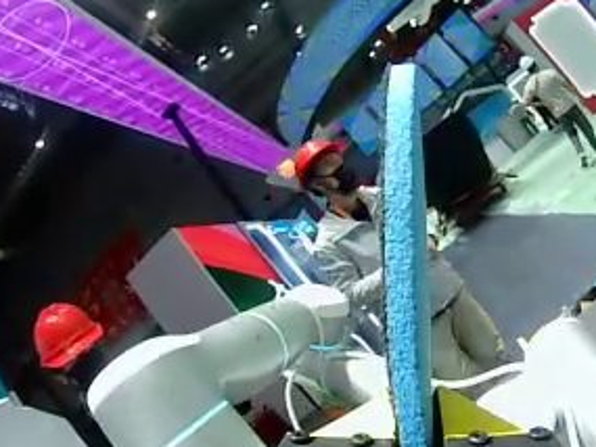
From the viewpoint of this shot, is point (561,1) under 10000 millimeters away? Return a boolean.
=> true
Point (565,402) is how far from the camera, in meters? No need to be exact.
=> about 0.40 meters
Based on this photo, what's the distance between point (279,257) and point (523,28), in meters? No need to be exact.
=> about 5.98 meters
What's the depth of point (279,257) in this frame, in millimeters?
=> about 7070 millimeters
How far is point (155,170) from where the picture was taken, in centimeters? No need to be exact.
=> about 812 centimeters
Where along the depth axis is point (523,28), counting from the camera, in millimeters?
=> about 6786 millimeters
